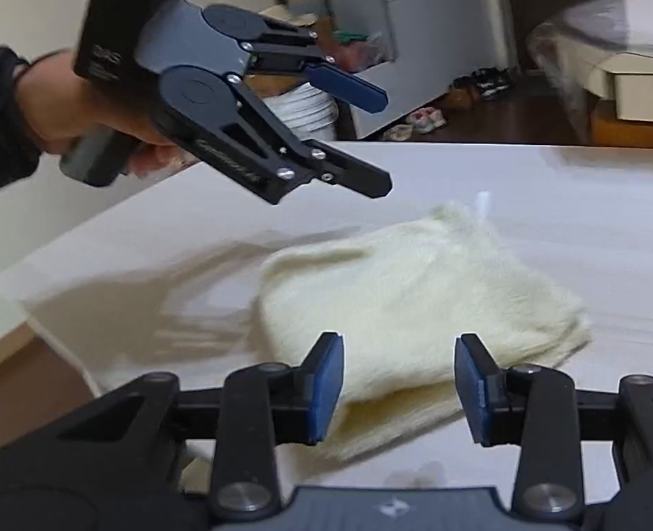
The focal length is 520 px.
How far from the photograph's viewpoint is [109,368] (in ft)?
0.99

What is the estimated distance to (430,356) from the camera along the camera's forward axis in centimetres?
20.7

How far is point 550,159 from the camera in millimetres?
409

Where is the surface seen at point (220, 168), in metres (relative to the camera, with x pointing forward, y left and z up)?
(0.244, 0.052, 0.046)

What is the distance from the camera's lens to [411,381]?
19.9 centimetres

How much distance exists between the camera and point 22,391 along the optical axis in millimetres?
1496

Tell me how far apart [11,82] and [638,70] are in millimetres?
456

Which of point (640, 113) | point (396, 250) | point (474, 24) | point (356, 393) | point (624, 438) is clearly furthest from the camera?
point (474, 24)

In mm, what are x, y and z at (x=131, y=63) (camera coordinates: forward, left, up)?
(236, 102, 100)

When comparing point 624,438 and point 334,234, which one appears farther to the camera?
point 334,234

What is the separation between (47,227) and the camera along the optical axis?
1.71 meters

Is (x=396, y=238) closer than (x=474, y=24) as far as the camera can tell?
Yes

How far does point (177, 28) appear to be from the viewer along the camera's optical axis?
0.866 feet

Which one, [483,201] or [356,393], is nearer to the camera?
[356,393]

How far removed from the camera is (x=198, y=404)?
3.58 inches

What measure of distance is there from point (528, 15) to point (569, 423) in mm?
3771

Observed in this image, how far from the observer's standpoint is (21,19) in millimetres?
1465

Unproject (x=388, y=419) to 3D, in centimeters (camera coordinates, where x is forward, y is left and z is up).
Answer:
(20.1, -2.4, -6.2)

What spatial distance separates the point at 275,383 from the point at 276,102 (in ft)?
7.22

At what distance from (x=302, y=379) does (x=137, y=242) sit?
0.43 meters

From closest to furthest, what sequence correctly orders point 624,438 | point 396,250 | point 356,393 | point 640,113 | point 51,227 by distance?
point 624,438, point 356,393, point 396,250, point 640,113, point 51,227

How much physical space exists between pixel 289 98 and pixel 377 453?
2128mm

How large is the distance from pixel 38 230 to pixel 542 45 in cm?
175.4
